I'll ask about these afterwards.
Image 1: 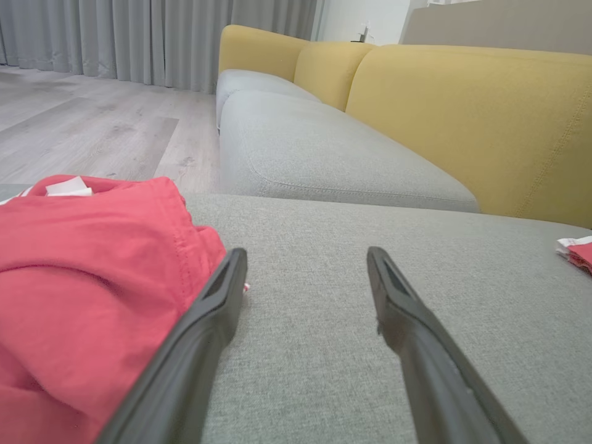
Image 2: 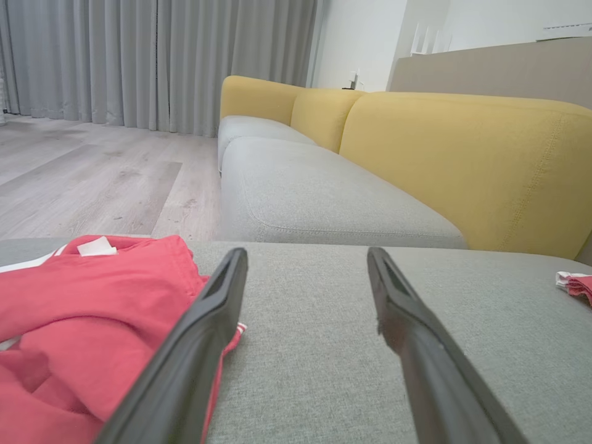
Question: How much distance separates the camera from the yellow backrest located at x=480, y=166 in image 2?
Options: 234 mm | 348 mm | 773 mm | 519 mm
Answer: 773 mm

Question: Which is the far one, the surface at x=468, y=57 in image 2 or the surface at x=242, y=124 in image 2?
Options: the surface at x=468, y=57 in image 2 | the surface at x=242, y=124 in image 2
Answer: the surface at x=242, y=124 in image 2

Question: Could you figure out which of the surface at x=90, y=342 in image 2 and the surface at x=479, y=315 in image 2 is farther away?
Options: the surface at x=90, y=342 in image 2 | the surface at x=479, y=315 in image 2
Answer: the surface at x=479, y=315 in image 2

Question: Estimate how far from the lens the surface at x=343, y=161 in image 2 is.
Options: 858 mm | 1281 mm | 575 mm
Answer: 1281 mm

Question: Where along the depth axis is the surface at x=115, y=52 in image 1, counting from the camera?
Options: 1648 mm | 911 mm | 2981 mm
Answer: 2981 mm

